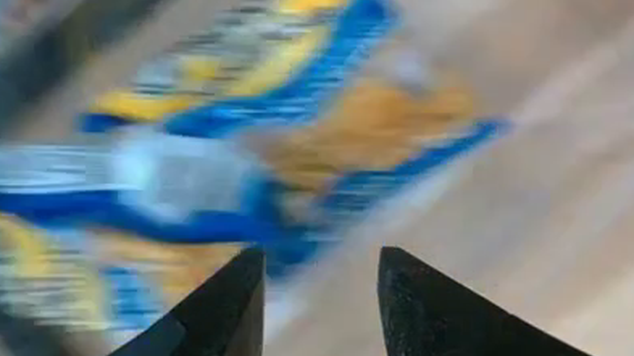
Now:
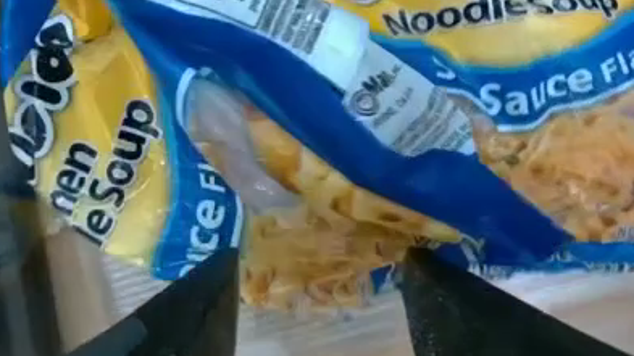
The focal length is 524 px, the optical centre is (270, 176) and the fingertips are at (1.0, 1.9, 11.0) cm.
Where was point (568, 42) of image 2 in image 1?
[312, 50]
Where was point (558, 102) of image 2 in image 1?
[326, 89]
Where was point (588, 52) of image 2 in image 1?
[327, 50]
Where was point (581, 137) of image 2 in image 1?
[357, 104]
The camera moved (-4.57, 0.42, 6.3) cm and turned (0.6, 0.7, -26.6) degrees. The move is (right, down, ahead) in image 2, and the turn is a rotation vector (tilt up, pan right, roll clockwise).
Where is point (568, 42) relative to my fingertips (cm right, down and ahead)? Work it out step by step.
In image 1: (312, 50)
Lens distortion: small
Without the rotation = (312, 50) rotated by (-0.6, -0.7, 26.6) degrees = (356, 86)
Parallax in x = 356 - 568 = -212 px
Pixels from centre = 356 - 270 = 86 px
Depth = (focal length * move right - pixels from centre * move ahead) / parallax = (524 * (-4.57) - 86 * 6.3) / (-212) = (-2394.68 - 541.8) / (-212) = -2936.48 / (-212) = 13.9 cm
Right of the camera = (x - centre x) * depth / focal length = (568 - 270) * 13.9 / 524 = 7.9 cm
Down from the camera = (y - centre y) * depth / focal length = (42 - 176) * 13.9 / 524 = -3.6 cm
From the fingertips = (right, down, depth) - fingertips = (7.9, -3.6, 13.9) - (1.0, 1.9, 11.0) = (6.9, -5.5, 2.9) cm
Would the fingertips close on that exact spot? no
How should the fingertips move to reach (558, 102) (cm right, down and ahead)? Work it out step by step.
In image 1: (326, 89)
Lens distortion: small
Without the rotation = (326, 89) rotated by (-0.6, -0.7, 26.6) degrees = (351, 127)
Parallax in x = 351 - 558 = -207 px
Pixels from centre = 351 - 270 = 81 px
Depth = (focal length * move right - pixels from centre * move ahead) / parallax = (524 * (-4.57) - 81 * 6.3) / (-207) = (-2394.68 - 510.3) / (-207) = -2904.98 / (-207) = 14.0 cm
Right of the camera = (x - centre x) * depth / focal length = (558 - 270) * 14.0 / 524 = 7.7 cm
Down from the camera = (y - centre y) * depth / focal length = (102 - 176) * 14.0 / 524 = -2.0 cm
From the fingertips = (right, down, depth) - fingertips = (7.7, -2.0, 14.0) - (1.0, 1.9, 11.0) = (6.7, -3.9, 3.0) cm
Would the fingertips close on that exact spot? no
